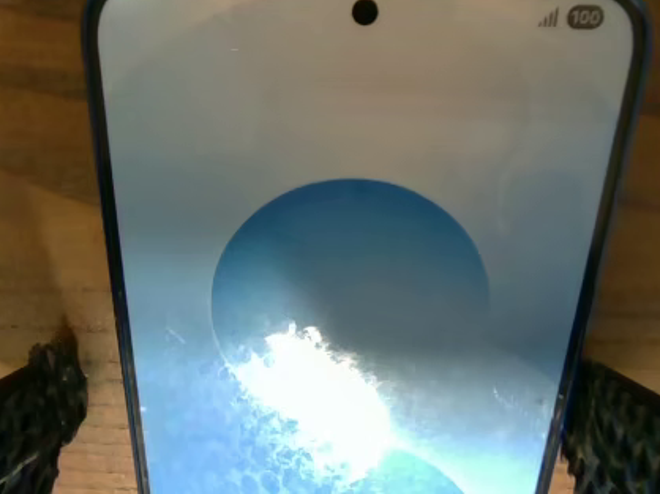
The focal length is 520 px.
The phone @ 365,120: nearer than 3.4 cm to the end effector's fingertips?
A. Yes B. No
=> B
